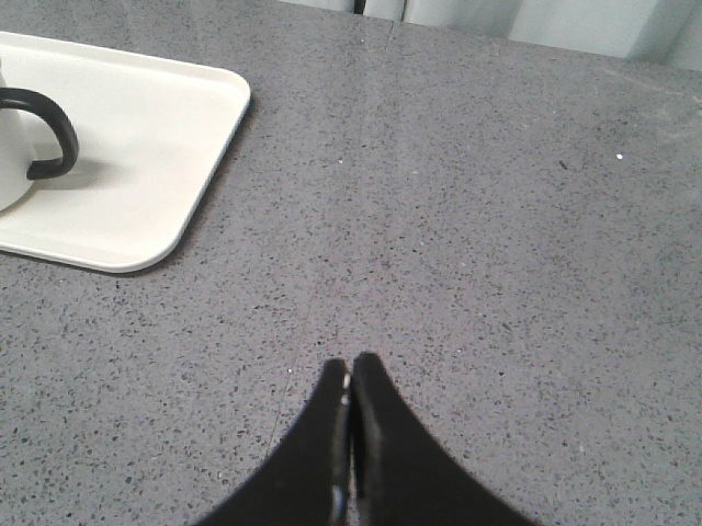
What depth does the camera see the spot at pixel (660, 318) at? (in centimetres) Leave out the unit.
34.9

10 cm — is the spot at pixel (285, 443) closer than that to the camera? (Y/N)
Y.

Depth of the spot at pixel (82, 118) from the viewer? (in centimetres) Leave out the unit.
42.7

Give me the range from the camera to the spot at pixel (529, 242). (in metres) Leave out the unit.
0.383

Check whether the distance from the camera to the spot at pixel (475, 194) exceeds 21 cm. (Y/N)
Y.

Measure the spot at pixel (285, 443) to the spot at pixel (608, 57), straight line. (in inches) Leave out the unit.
23.3

